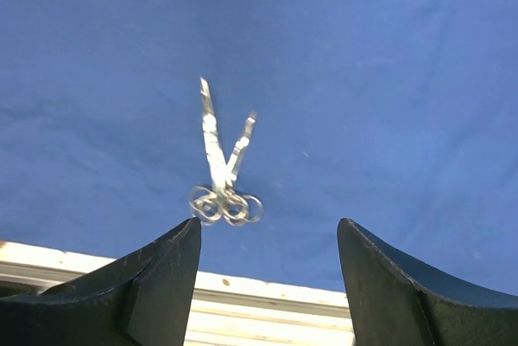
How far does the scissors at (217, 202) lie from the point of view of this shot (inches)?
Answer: 14.6 inches
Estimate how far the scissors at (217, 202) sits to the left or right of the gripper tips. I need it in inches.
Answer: 2.3 inches left
